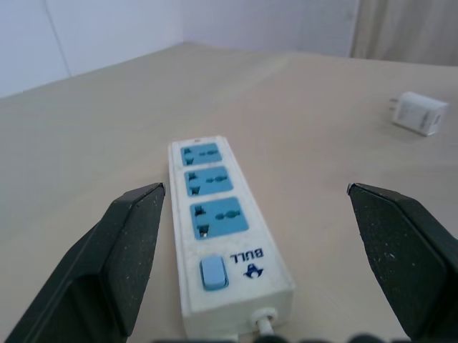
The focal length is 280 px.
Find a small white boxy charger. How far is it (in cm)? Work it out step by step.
Position in the image: (420, 113)
Edge pixels: (411, 129), (422, 96)
Size in pixels = sqrt((422 - 411)**2 + (129 - 96)**2) = 35 px
True size ~ 4.1 cm
Depth = focal length * true size / size in pixels = 280 * 4.1 / 35 = 32.8 cm
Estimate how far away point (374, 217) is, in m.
0.086
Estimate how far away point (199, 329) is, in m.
0.137
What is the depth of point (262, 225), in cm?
17.2
